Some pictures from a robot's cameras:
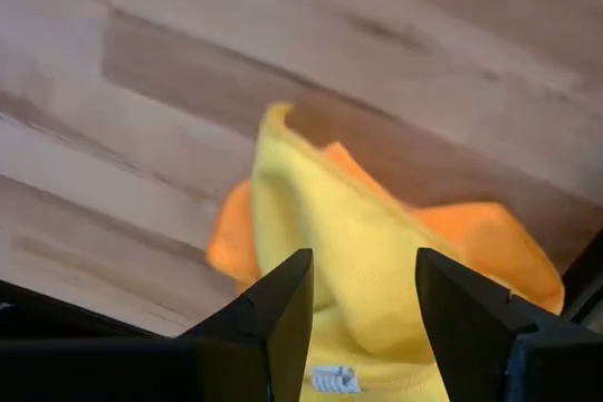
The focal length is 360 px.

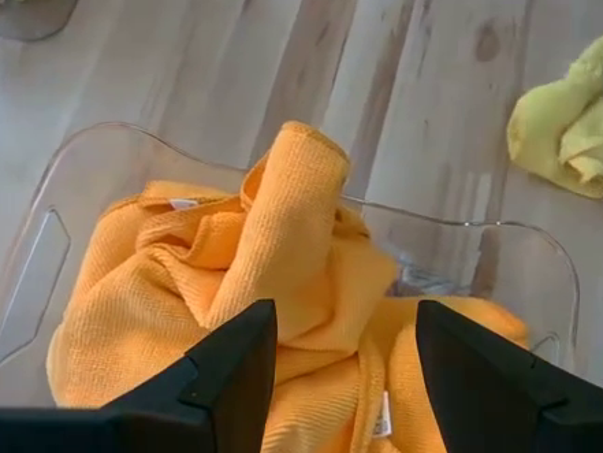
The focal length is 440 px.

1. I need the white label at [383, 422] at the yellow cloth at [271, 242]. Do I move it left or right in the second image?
left
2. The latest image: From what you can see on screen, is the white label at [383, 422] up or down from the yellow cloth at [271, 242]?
down
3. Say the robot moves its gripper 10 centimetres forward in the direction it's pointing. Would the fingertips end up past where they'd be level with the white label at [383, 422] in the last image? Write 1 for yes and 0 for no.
1
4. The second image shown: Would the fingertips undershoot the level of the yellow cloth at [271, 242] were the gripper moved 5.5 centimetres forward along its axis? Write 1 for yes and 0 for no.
1
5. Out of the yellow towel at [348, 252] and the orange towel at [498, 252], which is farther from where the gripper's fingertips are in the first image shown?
orange towel
